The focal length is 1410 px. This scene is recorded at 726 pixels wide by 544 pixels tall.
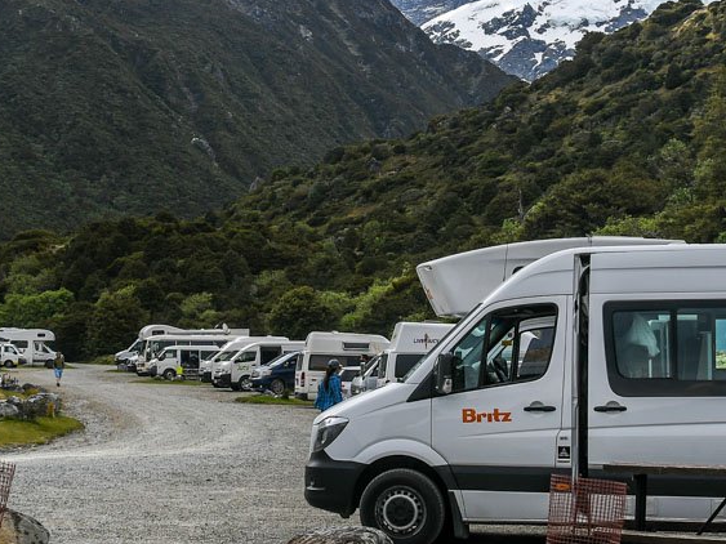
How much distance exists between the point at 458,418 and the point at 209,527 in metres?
4.00

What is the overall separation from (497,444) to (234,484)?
8.99 metres

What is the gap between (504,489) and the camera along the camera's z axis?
47.0ft

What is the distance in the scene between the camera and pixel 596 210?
6085 cm

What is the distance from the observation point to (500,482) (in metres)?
14.4

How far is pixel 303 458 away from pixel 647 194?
35.9 metres

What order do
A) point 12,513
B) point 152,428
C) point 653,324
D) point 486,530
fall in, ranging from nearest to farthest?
1. point 12,513
2. point 653,324
3. point 486,530
4. point 152,428

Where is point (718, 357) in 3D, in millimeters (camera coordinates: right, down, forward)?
(3488, 826, 14066)

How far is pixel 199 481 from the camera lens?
22798 millimetres

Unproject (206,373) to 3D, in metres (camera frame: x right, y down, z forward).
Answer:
(-6.62, 4.24, 60.25)

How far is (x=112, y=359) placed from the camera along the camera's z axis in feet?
259

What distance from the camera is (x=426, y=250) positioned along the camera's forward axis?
72.7 metres

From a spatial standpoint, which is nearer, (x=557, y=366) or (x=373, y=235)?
(x=557, y=366)

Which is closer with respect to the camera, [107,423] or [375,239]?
[107,423]

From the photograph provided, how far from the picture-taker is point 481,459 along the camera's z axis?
14.4 m

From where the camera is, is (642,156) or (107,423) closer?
(107,423)

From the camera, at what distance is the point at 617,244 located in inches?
613

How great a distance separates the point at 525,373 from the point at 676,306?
1645 mm

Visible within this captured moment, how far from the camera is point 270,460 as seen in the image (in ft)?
89.2

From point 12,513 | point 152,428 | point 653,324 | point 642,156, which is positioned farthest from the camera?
point 642,156

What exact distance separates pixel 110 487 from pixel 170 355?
4469cm

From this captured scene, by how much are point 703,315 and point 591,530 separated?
5119mm

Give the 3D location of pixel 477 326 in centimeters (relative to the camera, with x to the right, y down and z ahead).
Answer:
(117, 55, 1454)
